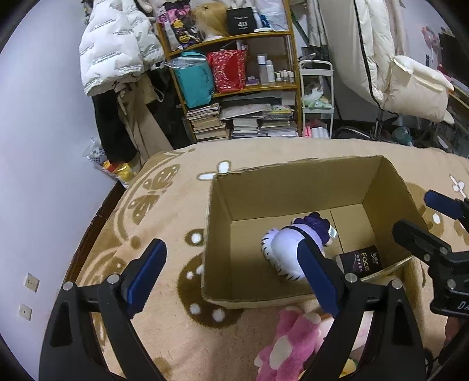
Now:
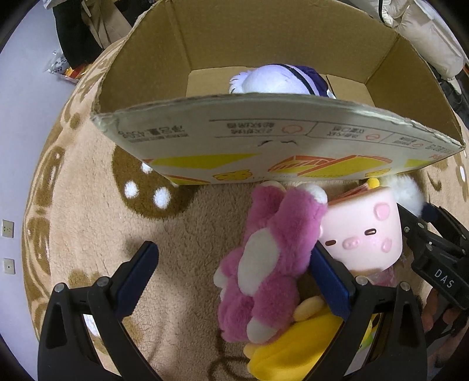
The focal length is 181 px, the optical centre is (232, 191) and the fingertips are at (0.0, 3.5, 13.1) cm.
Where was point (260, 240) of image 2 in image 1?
[282, 342]
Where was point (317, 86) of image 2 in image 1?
[321, 234]
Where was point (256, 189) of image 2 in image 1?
[282, 311]
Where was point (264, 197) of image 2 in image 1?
[285, 317]
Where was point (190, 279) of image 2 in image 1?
[237, 363]
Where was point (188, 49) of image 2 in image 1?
[230, 210]
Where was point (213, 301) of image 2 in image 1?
[252, 375]
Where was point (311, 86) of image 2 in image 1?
[316, 241]
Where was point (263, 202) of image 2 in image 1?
[284, 320]
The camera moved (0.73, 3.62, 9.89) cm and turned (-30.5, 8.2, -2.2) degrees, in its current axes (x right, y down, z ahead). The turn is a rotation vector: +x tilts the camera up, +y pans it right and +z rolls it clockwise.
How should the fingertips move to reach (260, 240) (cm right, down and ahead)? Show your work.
Match in image 1: (282, 342)
Lens distortion: too large to triangulate
Estimated depth ≈ 9.8 cm
Right of the camera = (x - centre x) * depth / focal length = (260 - 232) * 9.8 / 181 = 1.5 cm
Down from the camera = (y - centre y) * depth / focal length = (240 - 191) * 9.8 / 181 = 2.7 cm
Offset = (right, down, depth) - fingertips = (1.5, 2.7, 9.8) - (0.0, 3.5, 13.1) = (1.5, -0.8, -3.3) cm
Would the fingertips close on that exact spot? maybe
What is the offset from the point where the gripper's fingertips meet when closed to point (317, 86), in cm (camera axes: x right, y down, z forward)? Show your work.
Match in image 1: (321, 234)
Lens distortion: too large to triangulate
Estimated depth ≈ 13.5 cm
Right of the camera ≈ 8.0 cm
Down from the camera ≈ -9.8 cm
Offset = (right, down, depth) - fingertips = (8.0, -9.8, 13.5) - (0.0, 3.5, 13.1) = (8.0, -13.3, 0.4) cm
Would the fingertips close on that exact spot? no
